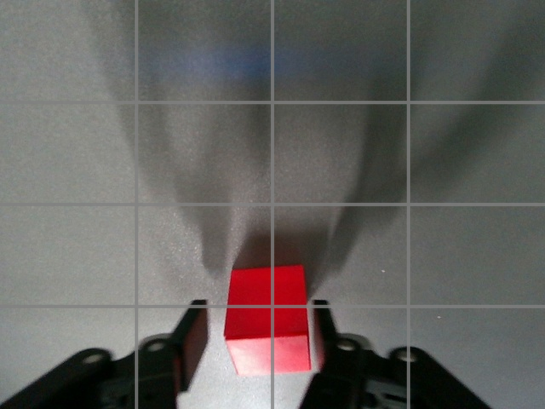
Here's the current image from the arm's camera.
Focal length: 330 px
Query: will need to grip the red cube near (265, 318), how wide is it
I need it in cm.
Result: 3.4 centimeters
